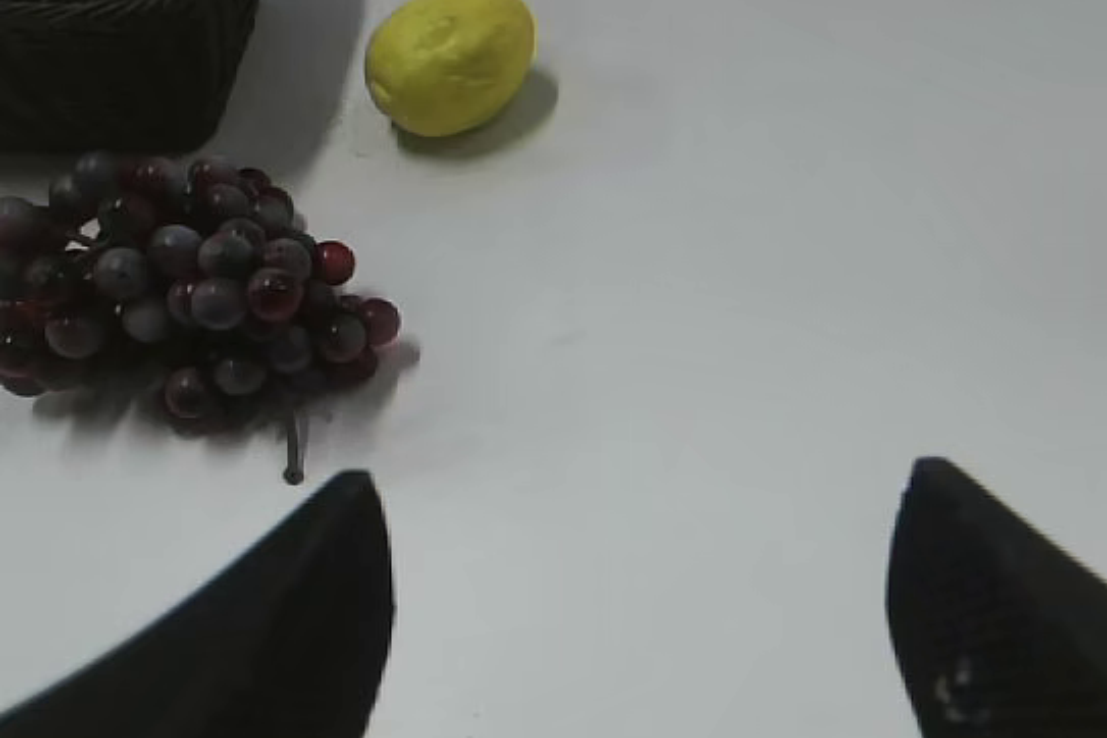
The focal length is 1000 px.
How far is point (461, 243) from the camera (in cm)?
42.9
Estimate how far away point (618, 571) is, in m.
0.343
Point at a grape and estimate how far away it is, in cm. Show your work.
Pixel: (215, 296)
Endpoints: (218, 278), (218, 329)
Apparent size = 329 − 278 = 51 px
Physical size ≈ 1.7 cm
Depth = focal length × physical size ÷ apparent size = 1000 × 1.7 ÷ 51 = 33.3 cm
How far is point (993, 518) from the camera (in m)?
0.102
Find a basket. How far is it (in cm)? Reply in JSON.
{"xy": [119, 66], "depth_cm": 39.4}
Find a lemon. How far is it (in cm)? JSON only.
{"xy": [451, 56], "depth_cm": 43.0}
